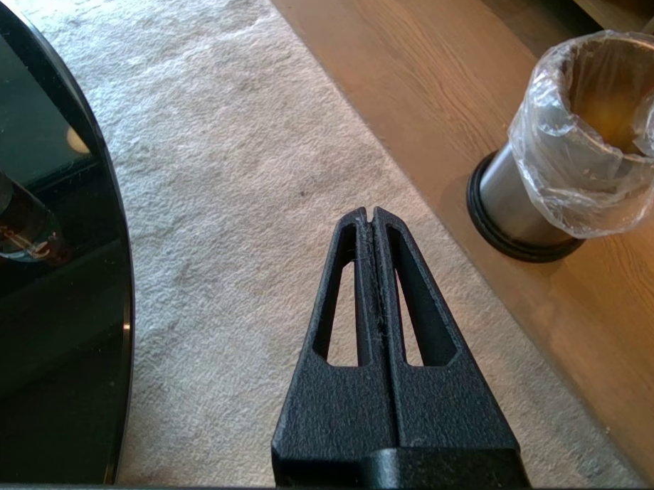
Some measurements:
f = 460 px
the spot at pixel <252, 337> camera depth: 28.8 inches.
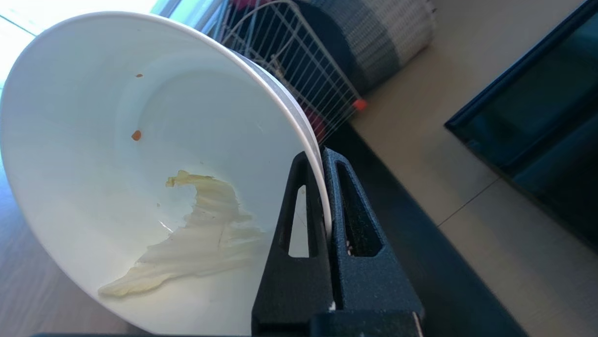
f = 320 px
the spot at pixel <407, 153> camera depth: 36.7 inches.
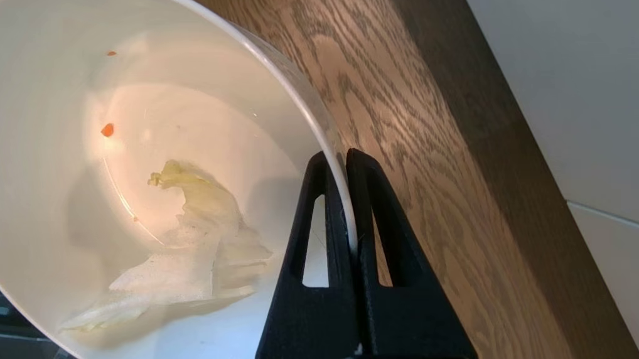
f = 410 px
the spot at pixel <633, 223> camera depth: 15.6 inches.
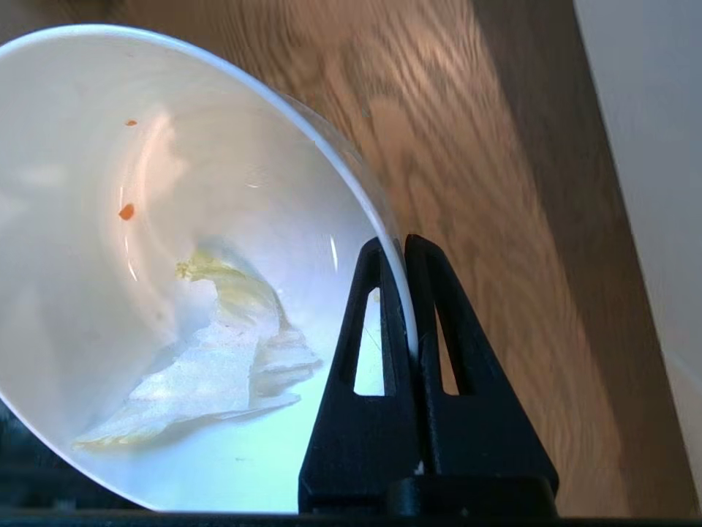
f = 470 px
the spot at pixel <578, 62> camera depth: 17.7 inches.
